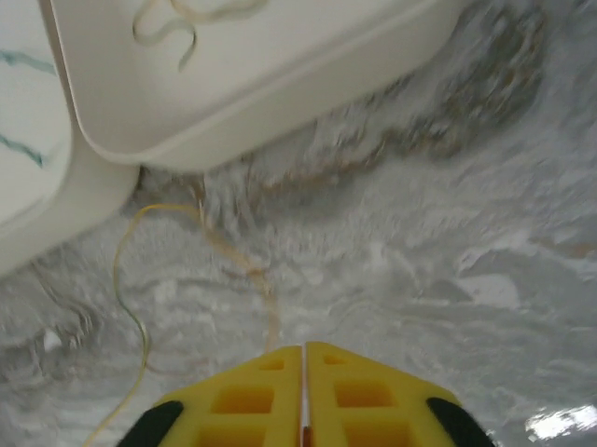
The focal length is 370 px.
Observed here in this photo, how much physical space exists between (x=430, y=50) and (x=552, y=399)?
21.1 cm

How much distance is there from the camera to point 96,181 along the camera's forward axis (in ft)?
0.844

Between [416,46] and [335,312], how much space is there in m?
0.169

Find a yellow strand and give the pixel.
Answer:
(117, 265)

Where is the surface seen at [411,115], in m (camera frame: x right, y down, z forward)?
(0.074, -0.071, 0.239)

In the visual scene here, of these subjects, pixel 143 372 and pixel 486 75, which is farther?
pixel 143 372

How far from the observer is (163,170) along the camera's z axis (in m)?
0.302

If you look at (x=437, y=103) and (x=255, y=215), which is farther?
(x=255, y=215)

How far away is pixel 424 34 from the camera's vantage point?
19.1cm

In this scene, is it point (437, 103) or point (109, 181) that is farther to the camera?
point (109, 181)

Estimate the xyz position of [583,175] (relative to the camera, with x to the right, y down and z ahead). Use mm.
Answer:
(161, -28, 205)

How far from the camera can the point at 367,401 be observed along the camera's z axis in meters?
0.073

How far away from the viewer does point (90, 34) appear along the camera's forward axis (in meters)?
0.270

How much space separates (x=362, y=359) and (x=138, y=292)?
265 mm

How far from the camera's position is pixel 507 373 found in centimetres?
20.9

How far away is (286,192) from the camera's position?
0.264 metres

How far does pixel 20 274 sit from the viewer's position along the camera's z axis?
347 millimetres

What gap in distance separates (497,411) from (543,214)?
0.117 meters
